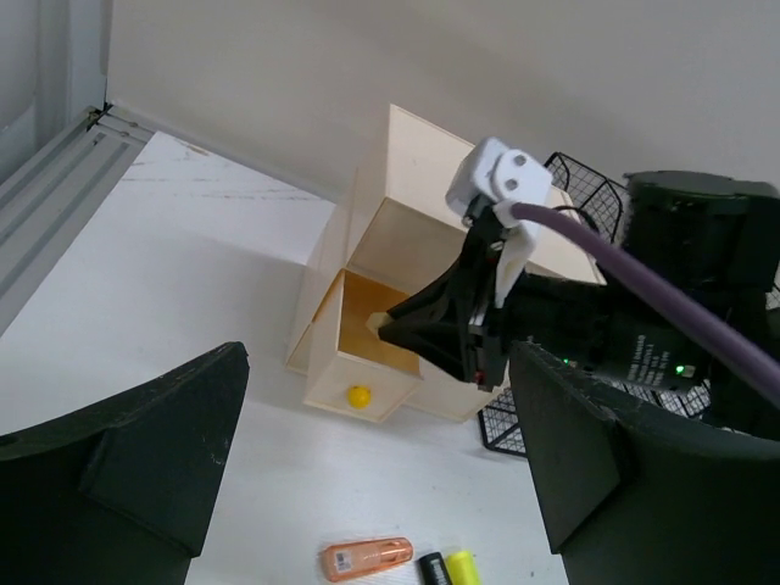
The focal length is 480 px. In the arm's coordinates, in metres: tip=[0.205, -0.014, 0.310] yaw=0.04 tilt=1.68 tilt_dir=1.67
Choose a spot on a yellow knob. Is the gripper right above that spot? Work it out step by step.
Yellow knob: pixel (358, 395)
Going straight down, the gripper lands: below the picture
Error right in the picture ≈ 0.071 m
Error up in the picture ≈ 0.120 m
Picture right, in the arm's axes = (cos(yaw), sin(yaw)) = (cos(0.04), sin(0.04)) = (0.999, 0.040)
Picture up, in the arm's axes = (-sin(yaw), cos(yaw)) = (-0.040, 0.999)
Move = error right × picture right + error up × picture up = 0.071 × (0.999, 0.040) + 0.120 × (-0.040, 0.999) = (0.066, 0.123) m
Target = tip + move = (0.205, -0.014) + (0.066, 0.123) = (0.271, 0.109) m
Distance to move = √(0.066² + 0.123²) = 0.140 m
Lined up (within 0.02 m)? 0.140 ≥ 0.02, so no
